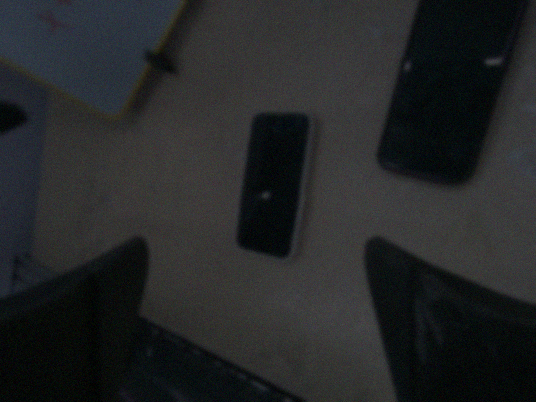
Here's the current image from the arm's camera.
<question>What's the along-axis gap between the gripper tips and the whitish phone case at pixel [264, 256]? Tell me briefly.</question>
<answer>Around 114 mm forward.</answer>
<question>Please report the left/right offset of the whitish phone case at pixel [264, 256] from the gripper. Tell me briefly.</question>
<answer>Something like 6 mm right.</answer>
